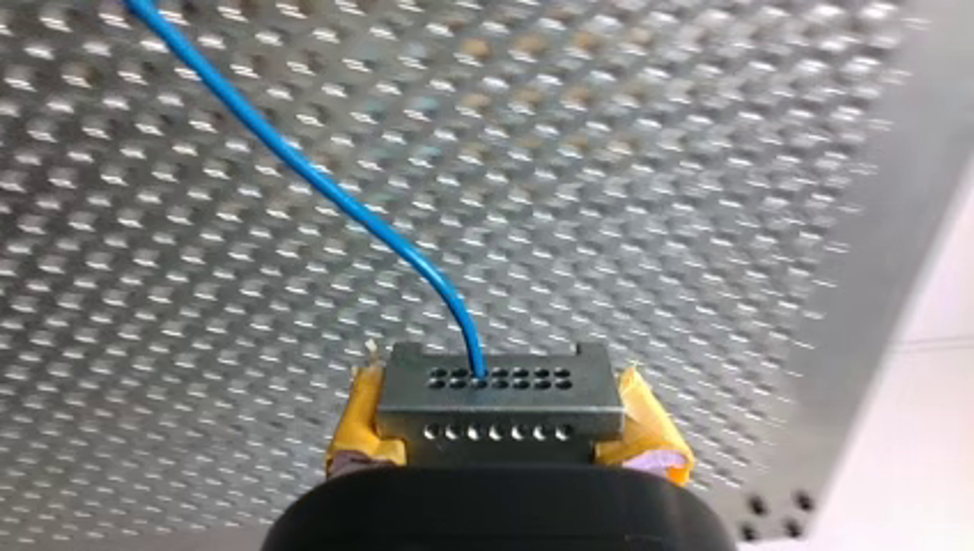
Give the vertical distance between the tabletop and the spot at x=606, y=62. 0.0 centimetres
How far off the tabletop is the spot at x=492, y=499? 20.2 centimetres
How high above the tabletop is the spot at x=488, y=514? 20.4 centimetres
